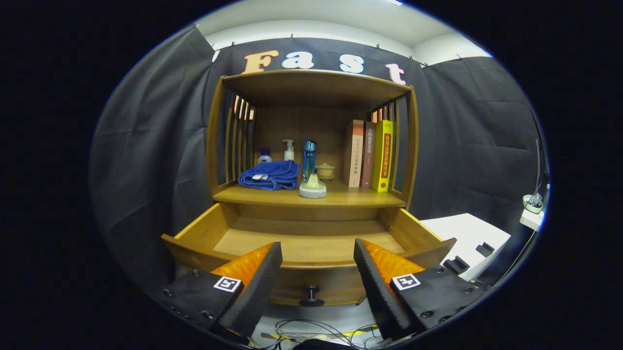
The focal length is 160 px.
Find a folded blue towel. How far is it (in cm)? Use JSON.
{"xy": [270, 175], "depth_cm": 48.9}
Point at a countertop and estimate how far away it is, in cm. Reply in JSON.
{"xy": [350, 198], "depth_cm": 42.7}
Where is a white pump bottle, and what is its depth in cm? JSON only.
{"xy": [288, 149], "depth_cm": 67.1}
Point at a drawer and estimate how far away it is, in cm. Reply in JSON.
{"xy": [311, 245], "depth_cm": 38.9}
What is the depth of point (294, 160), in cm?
71.3
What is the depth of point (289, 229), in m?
0.463
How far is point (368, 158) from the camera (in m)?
0.560
